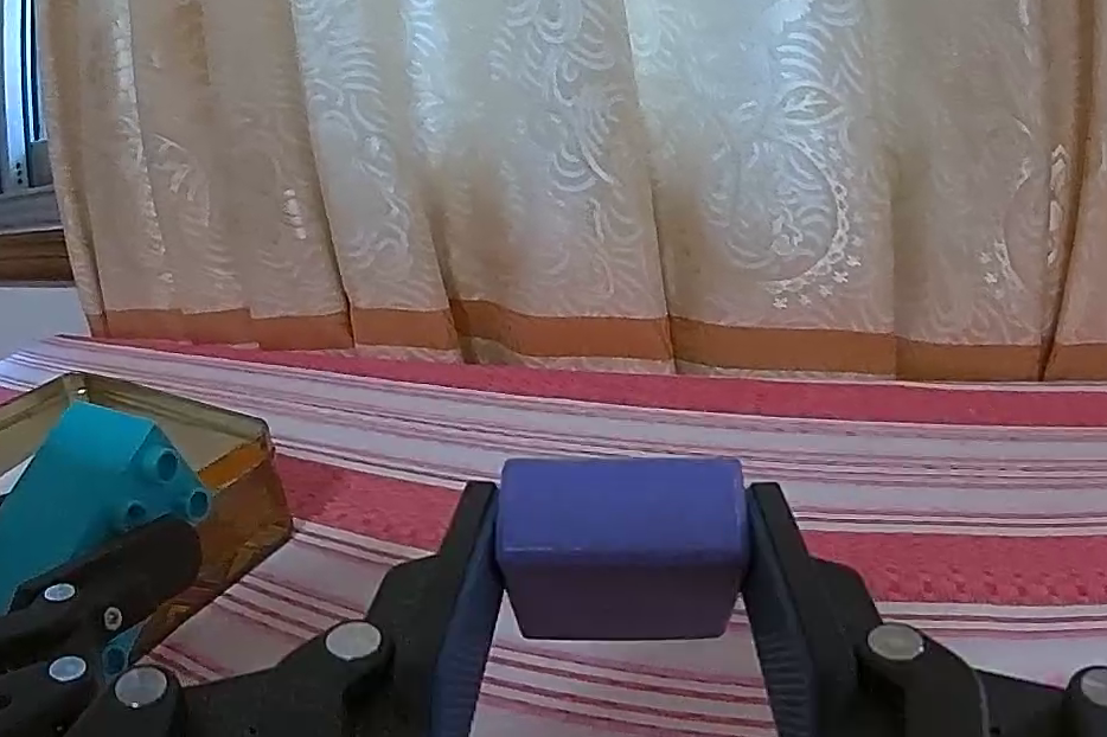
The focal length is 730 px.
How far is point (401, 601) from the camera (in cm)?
8.6
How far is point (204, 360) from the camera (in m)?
0.534
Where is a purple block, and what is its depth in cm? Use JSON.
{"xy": [606, 548], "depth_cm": 10.4}
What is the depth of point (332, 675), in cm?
6.8
